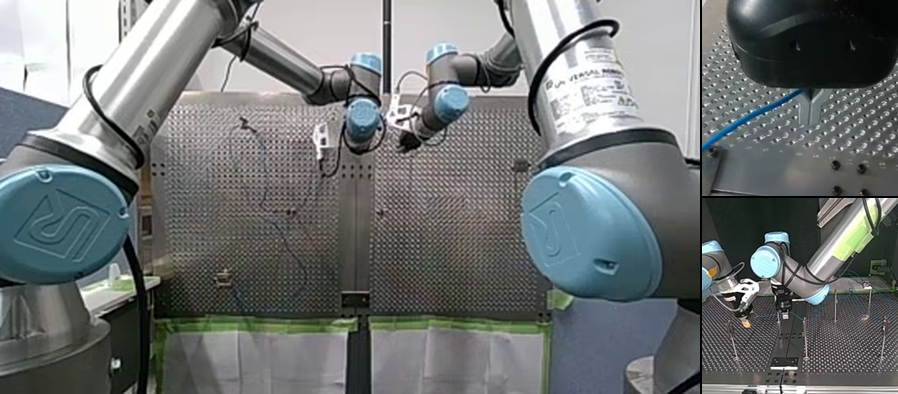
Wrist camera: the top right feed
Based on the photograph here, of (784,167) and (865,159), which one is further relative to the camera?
(865,159)

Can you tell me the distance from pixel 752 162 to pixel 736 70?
0.530ft

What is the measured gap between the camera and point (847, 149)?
30.8 cm

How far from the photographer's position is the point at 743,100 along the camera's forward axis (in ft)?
1.114

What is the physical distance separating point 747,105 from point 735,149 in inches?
2.78

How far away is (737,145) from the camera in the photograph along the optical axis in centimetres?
29.0

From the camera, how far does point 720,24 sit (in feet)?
1.515

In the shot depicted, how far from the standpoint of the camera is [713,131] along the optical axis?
0.299 m

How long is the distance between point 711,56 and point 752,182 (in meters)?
0.226

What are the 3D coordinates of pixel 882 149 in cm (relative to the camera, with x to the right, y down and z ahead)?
(10.4, 6.5, 31.6)

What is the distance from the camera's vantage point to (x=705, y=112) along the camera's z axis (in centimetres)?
31.6

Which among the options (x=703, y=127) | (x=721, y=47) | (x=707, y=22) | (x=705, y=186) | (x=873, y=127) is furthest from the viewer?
(x=707, y=22)

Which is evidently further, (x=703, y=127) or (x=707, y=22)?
(x=707, y=22)

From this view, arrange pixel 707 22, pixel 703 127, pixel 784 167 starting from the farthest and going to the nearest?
pixel 707 22
pixel 703 127
pixel 784 167

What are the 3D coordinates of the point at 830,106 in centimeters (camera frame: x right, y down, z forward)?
(4.4, 1.2, 35.9)

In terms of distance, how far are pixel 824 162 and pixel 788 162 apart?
4.2 centimetres

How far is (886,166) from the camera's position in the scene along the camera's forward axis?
300mm

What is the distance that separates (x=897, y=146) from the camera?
32.3 cm

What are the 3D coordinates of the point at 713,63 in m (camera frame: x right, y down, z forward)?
(-0.136, -0.054, 0.386)

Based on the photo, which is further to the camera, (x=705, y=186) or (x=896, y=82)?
(x=896, y=82)

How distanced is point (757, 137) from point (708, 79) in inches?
4.98

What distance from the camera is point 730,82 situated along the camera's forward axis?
1.185 feet

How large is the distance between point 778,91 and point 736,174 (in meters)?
0.140
